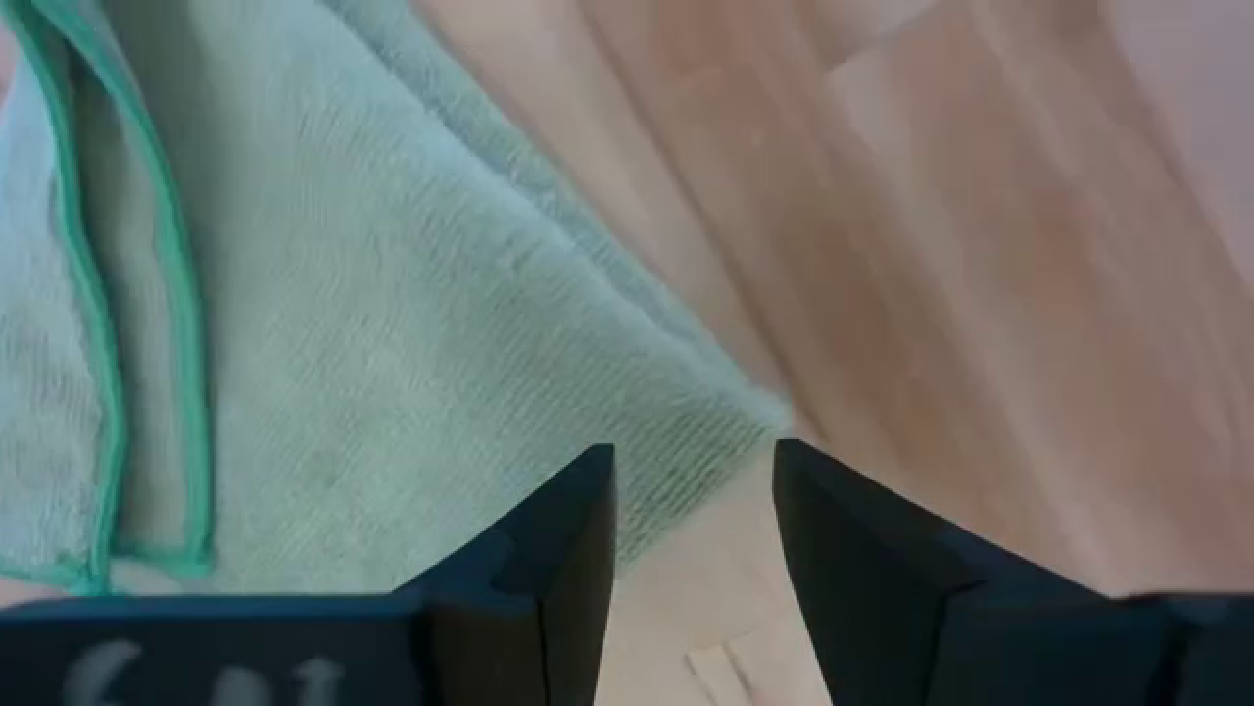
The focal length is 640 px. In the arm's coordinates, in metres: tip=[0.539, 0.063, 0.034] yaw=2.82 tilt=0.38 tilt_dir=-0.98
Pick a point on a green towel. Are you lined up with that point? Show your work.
Green towel: pixel (437, 340)
Spot straight below the gripper: (719, 434)
Gap right in the image ≈ -0.064 m
Gap up in the image ≈ 0.019 m
Image right, in the arm's axes = (cos(yaw), sin(yaw)) = (cos(2.82), sin(2.82)) = (-0.949, 0.316)
Image up, in the arm's axes = (-sin(yaw), cos(yaw)) = (-0.316, -0.949)
Move = gap right × image right + gap up × image up = -0.064 × (-0.949, 0.316) + 0.019 × (-0.316, -0.949) = (0.055, -0.038) m
Goal = tip + move = (0.539, 0.063) + (0.055, -0.038) = (0.594, 0.025) m
Length of the move = √(0.055² + (-0.038)²) = 0.067 m
Lined up (within 0.02 m)? 0.067 ≥ 0.02, so no
